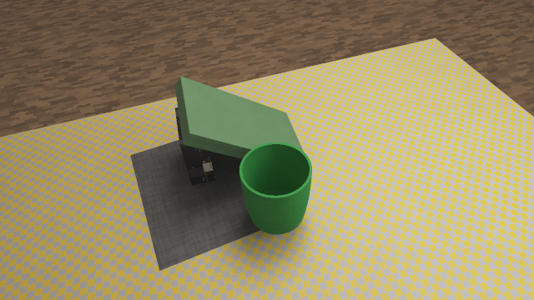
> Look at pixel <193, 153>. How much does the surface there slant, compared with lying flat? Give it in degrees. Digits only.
90
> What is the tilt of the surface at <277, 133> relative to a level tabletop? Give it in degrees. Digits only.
35
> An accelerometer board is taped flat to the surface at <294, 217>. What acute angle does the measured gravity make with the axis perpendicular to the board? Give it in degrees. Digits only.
85
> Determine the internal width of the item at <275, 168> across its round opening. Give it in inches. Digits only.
4
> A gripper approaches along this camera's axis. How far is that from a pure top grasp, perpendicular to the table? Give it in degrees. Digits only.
43
